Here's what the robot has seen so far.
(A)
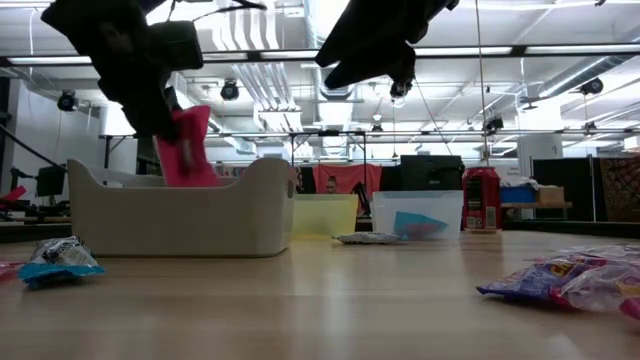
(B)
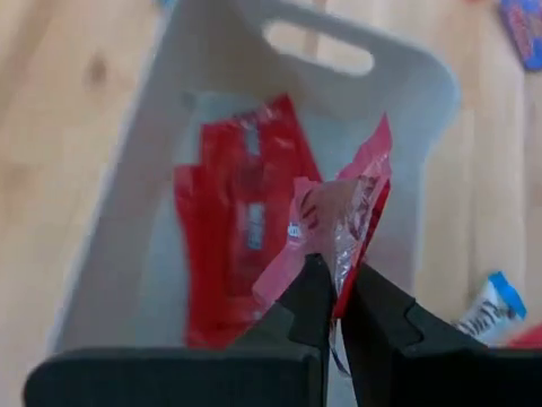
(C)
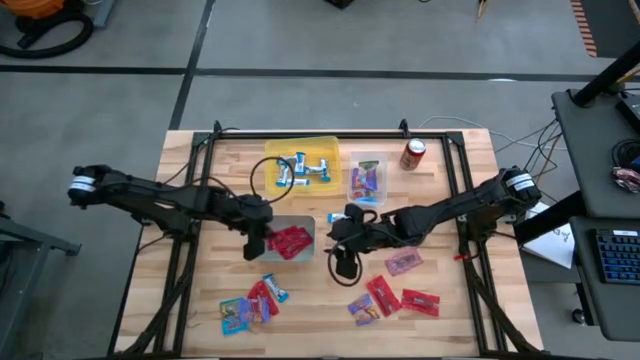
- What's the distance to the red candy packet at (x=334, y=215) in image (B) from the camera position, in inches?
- 4.0 inches.
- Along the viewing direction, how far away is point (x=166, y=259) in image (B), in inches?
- 8.0 inches.
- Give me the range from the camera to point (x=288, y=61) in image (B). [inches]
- 7.7 inches.
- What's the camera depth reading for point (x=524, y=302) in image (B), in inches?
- 9.4 inches.
